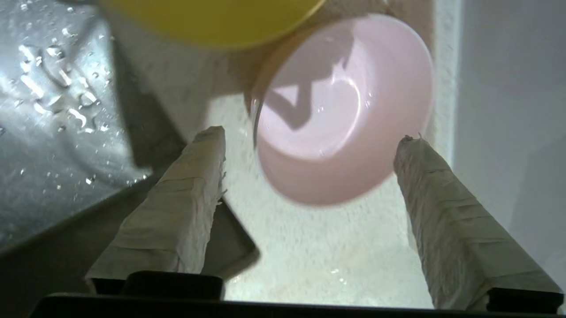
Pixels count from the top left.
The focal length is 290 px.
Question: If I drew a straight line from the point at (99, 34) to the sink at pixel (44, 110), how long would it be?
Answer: 11.5 centimetres

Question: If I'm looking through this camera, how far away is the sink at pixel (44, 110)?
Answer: 34.1 centimetres

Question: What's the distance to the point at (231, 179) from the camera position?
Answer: 22.8 centimetres

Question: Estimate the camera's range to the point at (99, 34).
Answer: 33.1 centimetres

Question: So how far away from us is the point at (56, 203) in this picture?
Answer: 39.1 centimetres

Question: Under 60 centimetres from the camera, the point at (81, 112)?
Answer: Yes

